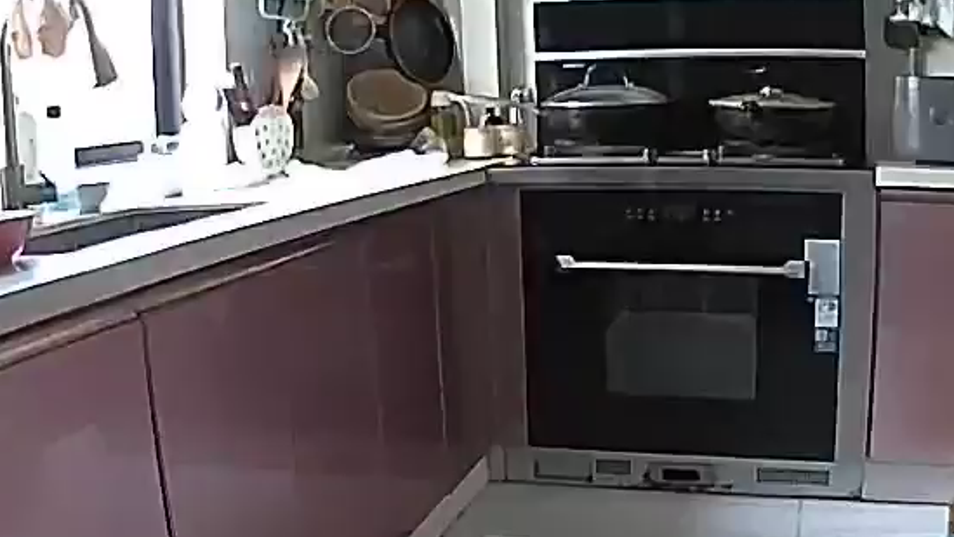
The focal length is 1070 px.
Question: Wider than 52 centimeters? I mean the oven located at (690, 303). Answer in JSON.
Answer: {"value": true}

